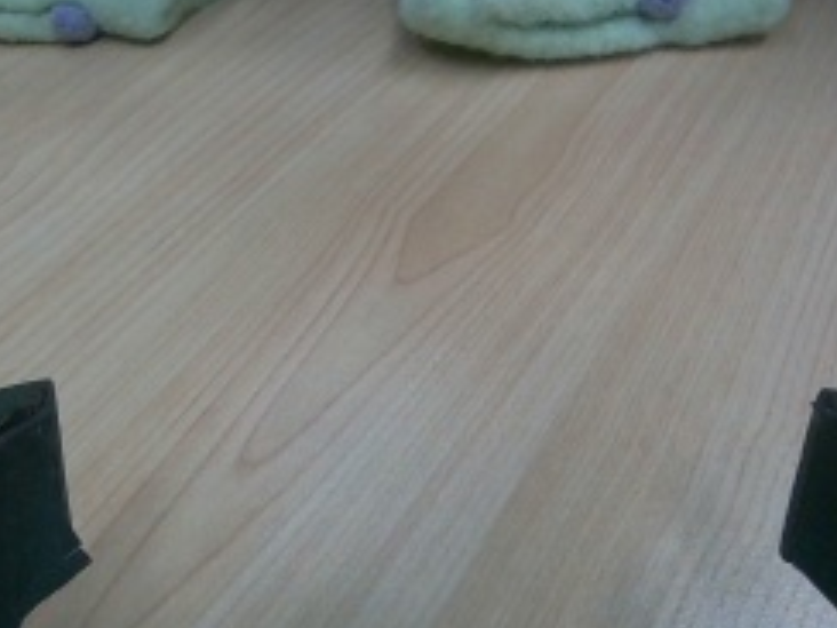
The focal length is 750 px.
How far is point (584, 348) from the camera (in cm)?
15.8
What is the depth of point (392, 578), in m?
0.129
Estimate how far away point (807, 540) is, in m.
0.088
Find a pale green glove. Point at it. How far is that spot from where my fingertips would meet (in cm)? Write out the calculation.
Where the fingertips would meet: pixel (420, 437), depth ~ 11.4 cm
Pale green glove: pixel (529, 18), depth ~ 22.1 cm
Ahead = object depth - fingertip depth = 22.1 - 11.4 = 10.7 cm
Right of the fingertips ~ 4.2 cm
Down from the fingertips ~ -11.8 cm
Straight-line distance = sqrt(ahead**2 + right**2 + down**2) = sqrt(10.7**2 + 4.2**2 + (-11.8)**2) = 16.5 cm
